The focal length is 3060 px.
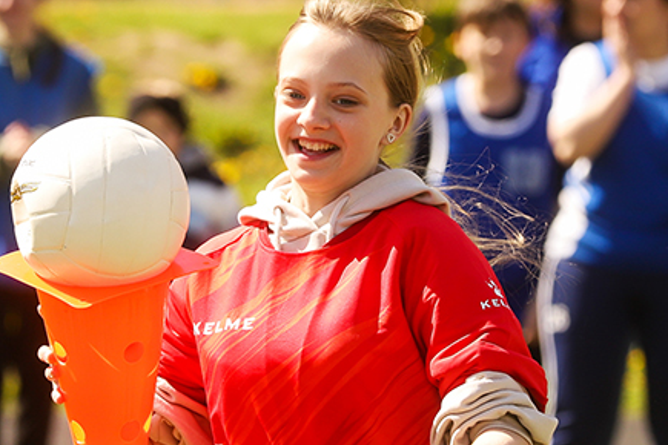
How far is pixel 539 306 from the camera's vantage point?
1187 centimetres

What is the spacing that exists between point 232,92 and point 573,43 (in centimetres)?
1664

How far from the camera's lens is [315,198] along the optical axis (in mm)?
5501

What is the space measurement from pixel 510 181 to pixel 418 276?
6.30 meters

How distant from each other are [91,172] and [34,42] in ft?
28.4

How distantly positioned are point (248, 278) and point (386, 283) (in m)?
0.42

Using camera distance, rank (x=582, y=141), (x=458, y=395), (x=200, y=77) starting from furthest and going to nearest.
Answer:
(x=200, y=77)
(x=582, y=141)
(x=458, y=395)

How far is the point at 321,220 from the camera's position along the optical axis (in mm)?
5442

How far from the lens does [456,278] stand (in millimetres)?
5123

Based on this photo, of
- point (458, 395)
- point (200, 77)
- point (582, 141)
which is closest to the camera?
point (458, 395)

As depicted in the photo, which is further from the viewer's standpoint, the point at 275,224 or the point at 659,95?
the point at 659,95

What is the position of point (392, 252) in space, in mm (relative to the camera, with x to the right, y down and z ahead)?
(99, 51, 5222)

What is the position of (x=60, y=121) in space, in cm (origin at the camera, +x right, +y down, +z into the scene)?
(-123, -45, 1377)

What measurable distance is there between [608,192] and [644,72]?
1.58ft

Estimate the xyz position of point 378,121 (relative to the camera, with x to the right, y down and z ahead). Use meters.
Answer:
(0.08, -0.18, 5.43)

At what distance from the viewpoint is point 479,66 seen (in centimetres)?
1142

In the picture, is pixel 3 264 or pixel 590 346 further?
pixel 590 346

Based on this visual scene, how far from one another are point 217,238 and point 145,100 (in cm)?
628

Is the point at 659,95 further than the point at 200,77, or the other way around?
the point at 200,77

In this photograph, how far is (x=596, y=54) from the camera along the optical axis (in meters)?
11.2

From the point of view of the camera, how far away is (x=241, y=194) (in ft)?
86.1

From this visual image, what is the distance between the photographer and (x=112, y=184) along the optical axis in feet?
17.3

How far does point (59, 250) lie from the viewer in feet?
17.3
